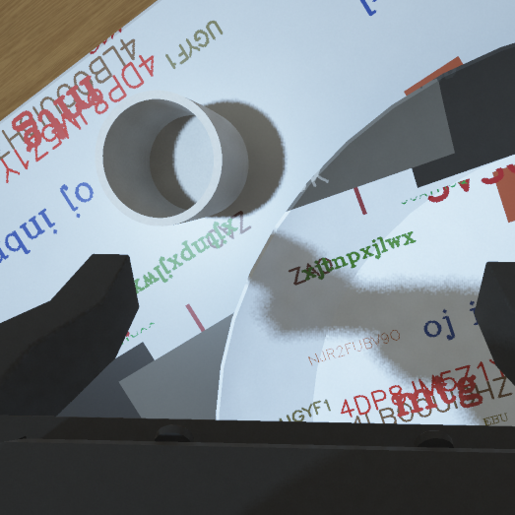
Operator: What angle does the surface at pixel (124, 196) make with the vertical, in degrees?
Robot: 1 degree
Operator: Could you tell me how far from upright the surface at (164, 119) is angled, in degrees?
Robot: 3 degrees
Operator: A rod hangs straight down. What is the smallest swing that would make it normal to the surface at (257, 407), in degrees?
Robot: 32 degrees
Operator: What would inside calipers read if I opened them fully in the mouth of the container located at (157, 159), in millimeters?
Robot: 34 millimetres
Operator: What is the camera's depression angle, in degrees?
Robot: 74 degrees
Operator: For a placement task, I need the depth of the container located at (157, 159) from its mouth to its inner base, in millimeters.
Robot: 30 millimetres
